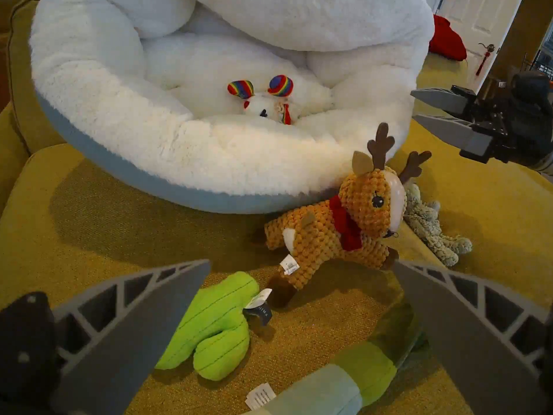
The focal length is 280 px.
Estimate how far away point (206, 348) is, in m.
0.20
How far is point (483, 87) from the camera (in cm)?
266.8
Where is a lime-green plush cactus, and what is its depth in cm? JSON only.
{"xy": [212, 330], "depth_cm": 21.0}
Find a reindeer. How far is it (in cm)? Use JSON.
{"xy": [347, 227], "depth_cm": 27.9}
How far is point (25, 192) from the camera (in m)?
0.31
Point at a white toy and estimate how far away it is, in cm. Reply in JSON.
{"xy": [271, 106], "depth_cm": 36.4}
